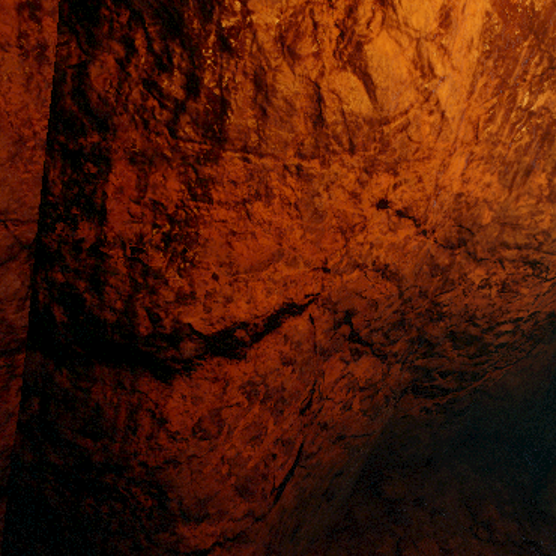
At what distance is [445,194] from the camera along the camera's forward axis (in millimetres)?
3001

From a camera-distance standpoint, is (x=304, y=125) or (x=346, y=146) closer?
(x=304, y=125)

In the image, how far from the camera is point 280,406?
276 cm

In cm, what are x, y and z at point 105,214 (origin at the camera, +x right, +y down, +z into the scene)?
(-64, -24, 193)

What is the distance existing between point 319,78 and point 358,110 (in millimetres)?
255

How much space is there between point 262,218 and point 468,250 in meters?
1.93

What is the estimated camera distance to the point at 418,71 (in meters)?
2.35

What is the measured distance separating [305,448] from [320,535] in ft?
3.16

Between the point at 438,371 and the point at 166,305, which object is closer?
the point at 166,305

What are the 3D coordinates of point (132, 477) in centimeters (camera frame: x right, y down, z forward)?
(-63, 89, 225)

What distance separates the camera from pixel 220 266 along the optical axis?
2152 millimetres

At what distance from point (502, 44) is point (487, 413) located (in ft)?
13.2

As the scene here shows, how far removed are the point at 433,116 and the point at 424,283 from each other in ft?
4.11

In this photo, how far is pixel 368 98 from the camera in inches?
88.8

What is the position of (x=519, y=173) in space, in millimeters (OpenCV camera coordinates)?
(1762, -762, 3295)

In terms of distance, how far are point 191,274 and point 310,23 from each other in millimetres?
1172

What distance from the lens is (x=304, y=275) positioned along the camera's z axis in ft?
8.37

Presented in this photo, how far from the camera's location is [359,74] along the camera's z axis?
7.18 ft

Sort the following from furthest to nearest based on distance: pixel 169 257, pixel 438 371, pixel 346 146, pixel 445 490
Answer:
pixel 445 490
pixel 438 371
pixel 346 146
pixel 169 257

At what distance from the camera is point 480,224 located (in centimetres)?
338

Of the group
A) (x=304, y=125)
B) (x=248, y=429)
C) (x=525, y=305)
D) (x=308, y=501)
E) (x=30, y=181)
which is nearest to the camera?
(x=30, y=181)

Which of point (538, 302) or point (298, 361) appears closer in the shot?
point (298, 361)

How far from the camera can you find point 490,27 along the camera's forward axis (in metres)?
2.63
